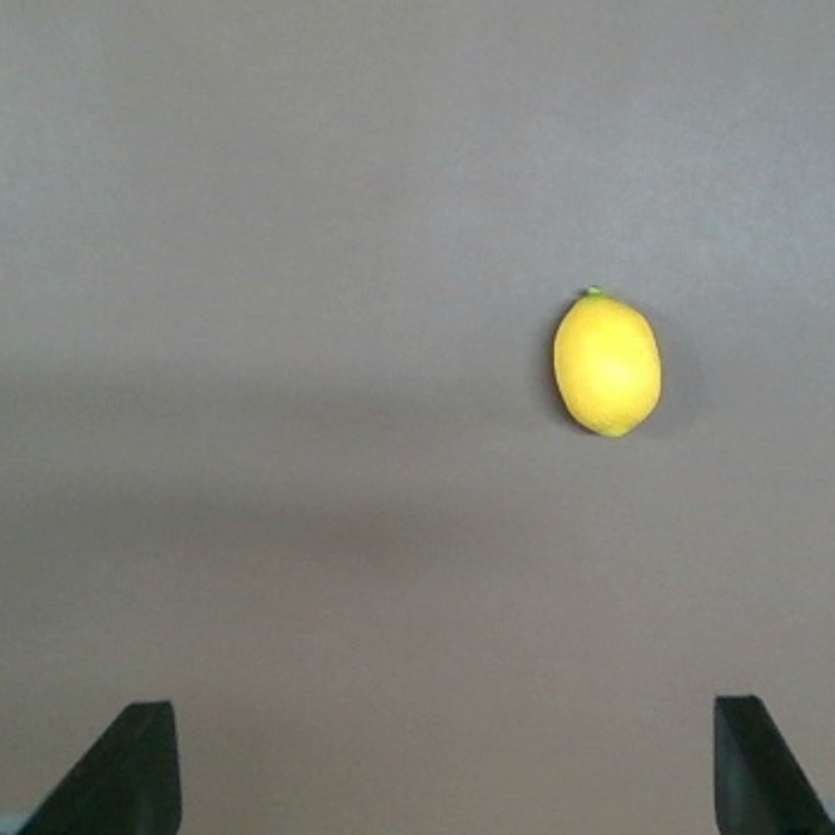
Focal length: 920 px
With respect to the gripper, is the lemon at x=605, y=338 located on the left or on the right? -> right
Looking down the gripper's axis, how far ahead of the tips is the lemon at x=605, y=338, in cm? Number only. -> 38.7
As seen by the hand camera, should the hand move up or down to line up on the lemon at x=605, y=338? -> up
